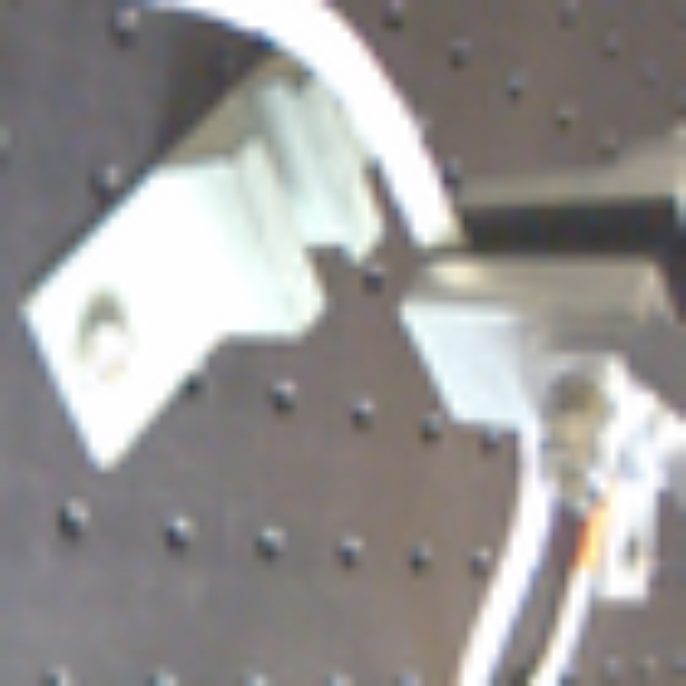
> how far away is the spot at [220, 181] from the camera in this shot
(in centimetres) Format: JSON
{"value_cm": 18.6}
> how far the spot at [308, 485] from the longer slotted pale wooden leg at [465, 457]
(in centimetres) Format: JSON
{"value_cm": null}
> The spot at [543, 93] to the fixture at [200, 259], how far? (in centimetres) Format: JSON
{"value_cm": 13.3}
> Could you estimate how far the spot at [553, 524] is from the camera? (in centimetres) Format: JSON
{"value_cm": 29.8}
